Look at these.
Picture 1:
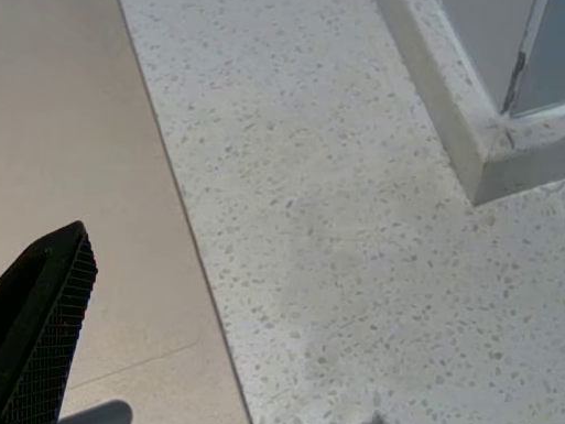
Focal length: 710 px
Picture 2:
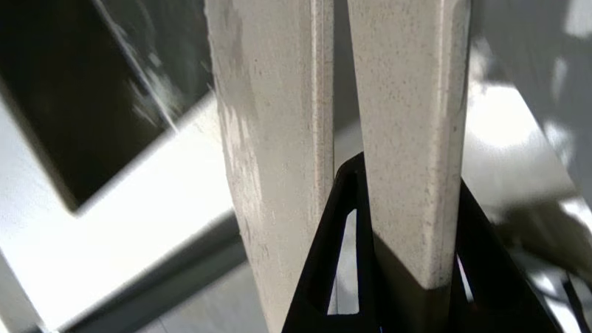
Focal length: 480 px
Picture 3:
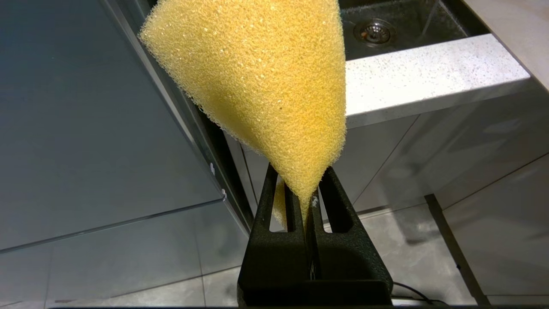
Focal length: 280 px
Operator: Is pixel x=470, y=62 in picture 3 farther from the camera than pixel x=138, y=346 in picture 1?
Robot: yep
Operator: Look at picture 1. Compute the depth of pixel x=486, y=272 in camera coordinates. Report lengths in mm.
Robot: around 338 mm
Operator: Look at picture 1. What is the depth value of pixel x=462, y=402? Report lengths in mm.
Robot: around 308 mm
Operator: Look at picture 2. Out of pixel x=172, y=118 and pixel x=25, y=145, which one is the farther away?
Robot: pixel x=172, y=118
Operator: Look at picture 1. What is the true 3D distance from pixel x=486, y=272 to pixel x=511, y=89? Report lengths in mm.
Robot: around 86 mm
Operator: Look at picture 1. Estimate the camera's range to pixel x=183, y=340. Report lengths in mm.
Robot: around 332 mm
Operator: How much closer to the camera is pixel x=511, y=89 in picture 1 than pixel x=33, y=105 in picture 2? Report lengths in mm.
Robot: 371 mm
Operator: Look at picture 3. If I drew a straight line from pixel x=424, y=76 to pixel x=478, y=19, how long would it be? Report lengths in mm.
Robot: around 202 mm
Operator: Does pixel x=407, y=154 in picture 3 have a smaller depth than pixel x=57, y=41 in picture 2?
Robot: yep
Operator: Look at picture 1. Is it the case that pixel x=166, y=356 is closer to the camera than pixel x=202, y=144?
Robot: yep
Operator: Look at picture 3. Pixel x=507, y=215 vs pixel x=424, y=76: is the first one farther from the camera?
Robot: yep
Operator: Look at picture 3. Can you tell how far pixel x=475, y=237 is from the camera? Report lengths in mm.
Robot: around 911 mm
